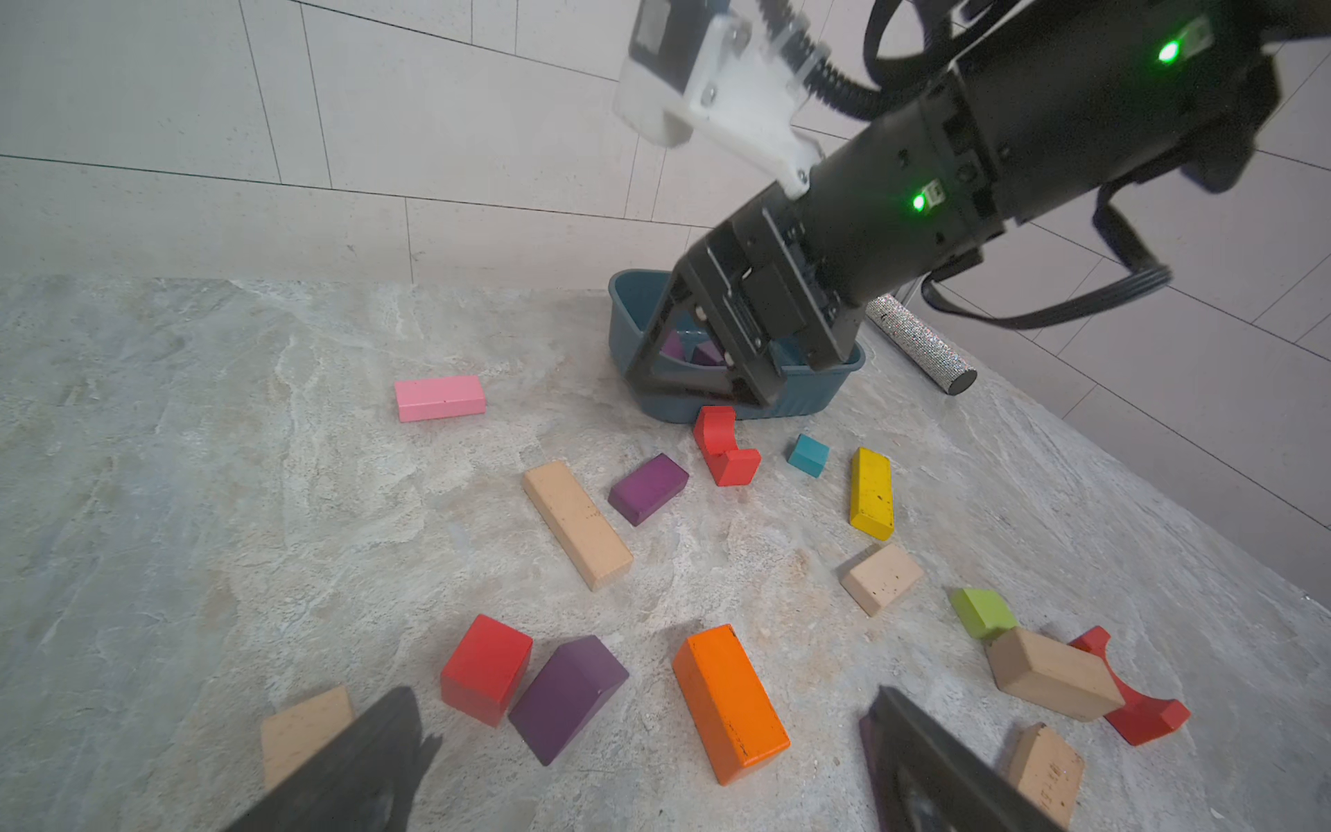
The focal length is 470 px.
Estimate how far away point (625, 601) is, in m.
0.275
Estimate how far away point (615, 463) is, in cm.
35.4
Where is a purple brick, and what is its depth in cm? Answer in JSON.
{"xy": [566, 695], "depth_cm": 21.2}
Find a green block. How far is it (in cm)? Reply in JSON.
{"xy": [982, 613], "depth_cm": 31.6}
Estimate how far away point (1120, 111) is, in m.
0.143
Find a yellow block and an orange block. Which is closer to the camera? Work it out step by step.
Yellow block: at (872, 493), depth ≈ 37.9 cm
Orange block: at (726, 701), depth ≈ 22.4 cm
Depths: 22.4 < 37.9
Answer: orange block
